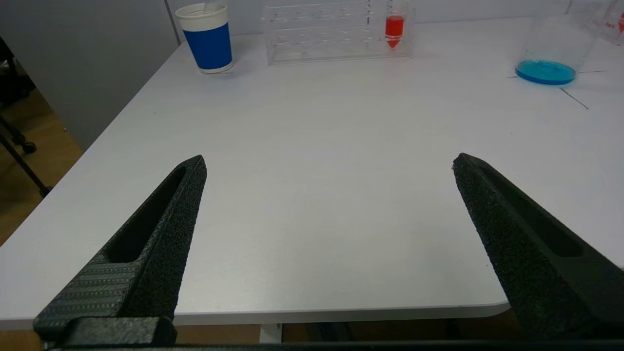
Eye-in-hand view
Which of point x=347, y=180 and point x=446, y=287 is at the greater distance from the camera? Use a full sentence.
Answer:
Of the two, point x=347, y=180 and point x=446, y=287, the farther is point x=347, y=180.
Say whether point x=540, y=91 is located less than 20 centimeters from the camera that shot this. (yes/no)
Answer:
No
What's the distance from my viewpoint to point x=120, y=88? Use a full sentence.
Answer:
From the viewpoint of this photo, point x=120, y=88 is 84.2 centimeters away.
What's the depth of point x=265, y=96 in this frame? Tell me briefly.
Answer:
By my estimate, point x=265, y=96 is 45.2 centimeters from the camera.
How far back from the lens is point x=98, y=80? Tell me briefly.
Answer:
In camera coordinates, point x=98, y=80 has a depth of 82.6 centimeters.
